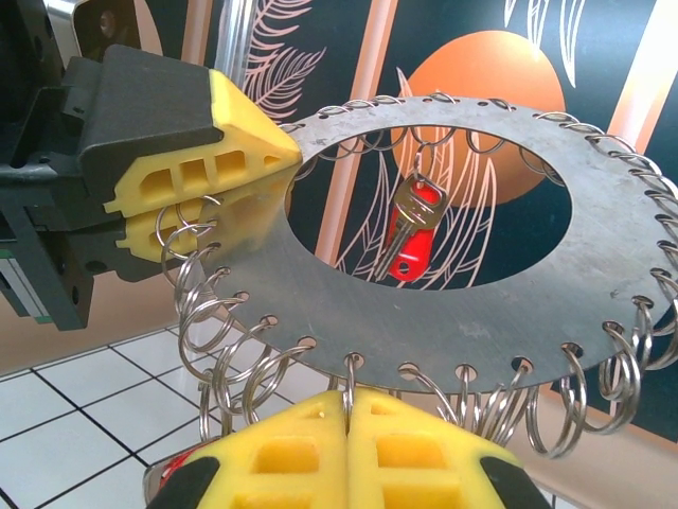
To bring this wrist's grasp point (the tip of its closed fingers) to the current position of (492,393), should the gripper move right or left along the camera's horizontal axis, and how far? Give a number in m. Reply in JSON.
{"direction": "right", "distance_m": 0.028}

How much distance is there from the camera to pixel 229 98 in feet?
0.424

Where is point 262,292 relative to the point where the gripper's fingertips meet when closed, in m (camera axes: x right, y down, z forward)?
(-0.022, -0.026, 0.014)

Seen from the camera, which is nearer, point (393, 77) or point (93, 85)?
point (93, 85)

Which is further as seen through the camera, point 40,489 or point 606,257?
point 40,489

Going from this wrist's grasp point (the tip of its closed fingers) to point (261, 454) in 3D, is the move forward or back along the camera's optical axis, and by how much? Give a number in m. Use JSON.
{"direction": "back", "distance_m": 0.024}

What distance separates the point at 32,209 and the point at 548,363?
129 mm

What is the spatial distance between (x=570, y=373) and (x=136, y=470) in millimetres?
454

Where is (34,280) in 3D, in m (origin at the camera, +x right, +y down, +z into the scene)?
(-0.091, 0.006, 0.123)

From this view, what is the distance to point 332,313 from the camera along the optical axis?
100 mm

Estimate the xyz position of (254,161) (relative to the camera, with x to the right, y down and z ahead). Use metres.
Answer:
(-0.027, -0.031, 0.134)

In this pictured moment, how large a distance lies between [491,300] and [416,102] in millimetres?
107

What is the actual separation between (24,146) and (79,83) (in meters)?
0.035

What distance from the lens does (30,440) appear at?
1.375 feet

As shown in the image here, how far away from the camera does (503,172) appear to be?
545 millimetres

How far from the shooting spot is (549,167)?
0.139 metres

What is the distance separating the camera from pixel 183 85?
5.03 inches

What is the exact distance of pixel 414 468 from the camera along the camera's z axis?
0.235ft

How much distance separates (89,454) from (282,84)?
586 millimetres

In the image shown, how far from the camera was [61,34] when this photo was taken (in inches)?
6.11

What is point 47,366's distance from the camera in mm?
534

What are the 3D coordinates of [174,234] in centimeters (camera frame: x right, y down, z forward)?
(-5.1, -0.8, 13.0)

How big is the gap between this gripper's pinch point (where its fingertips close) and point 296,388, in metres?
0.547

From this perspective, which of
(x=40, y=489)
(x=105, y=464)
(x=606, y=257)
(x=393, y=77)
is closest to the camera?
(x=606, y=257)

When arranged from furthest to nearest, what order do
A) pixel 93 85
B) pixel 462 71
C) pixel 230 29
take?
pixel 230 29 > pixel 462 71 > pixel 93 85

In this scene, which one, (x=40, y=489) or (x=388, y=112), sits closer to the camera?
(x=388, y=112)

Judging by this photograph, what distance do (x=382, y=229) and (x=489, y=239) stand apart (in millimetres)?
157
